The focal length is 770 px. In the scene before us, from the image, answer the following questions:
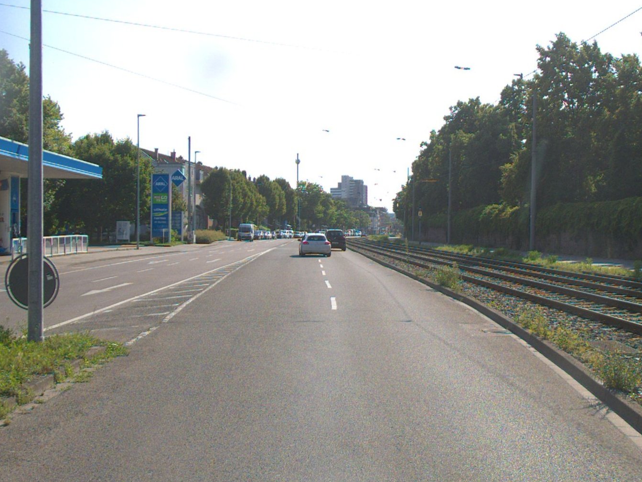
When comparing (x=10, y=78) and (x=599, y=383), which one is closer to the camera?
(x=599, y=383)

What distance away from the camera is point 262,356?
31.2ft

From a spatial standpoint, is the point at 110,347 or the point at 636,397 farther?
the point at 110,347

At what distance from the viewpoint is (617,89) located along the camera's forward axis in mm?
50343

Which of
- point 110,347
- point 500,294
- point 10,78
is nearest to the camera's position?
point 110,347

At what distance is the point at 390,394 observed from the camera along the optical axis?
289 inches

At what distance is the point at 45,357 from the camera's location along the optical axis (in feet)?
26.5

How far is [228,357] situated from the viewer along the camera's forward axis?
946 cm

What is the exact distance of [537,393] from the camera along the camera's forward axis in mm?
7365

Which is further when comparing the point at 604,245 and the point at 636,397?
the point at 604,245

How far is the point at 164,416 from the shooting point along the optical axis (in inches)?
256

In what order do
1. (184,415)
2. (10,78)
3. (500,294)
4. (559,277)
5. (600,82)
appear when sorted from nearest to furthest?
(184,415) < (500,294) < (559,277) < (600,82) < (10,78)

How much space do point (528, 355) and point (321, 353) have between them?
103 inches

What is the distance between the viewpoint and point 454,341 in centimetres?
1102

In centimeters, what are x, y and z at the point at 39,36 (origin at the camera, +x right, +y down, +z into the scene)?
(-334, -231, 931)

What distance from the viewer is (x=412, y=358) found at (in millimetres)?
9435

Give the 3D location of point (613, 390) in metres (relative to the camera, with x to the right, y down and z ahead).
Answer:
(2.72, 1.33, 7.08)

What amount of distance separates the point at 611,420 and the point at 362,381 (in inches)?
102

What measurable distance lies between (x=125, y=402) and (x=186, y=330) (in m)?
5.04

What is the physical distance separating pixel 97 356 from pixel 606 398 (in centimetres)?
559

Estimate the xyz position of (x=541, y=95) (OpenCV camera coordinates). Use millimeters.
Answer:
(17101, -10742, 58873)

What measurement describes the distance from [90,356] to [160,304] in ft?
24.4

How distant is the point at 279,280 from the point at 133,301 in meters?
7.10
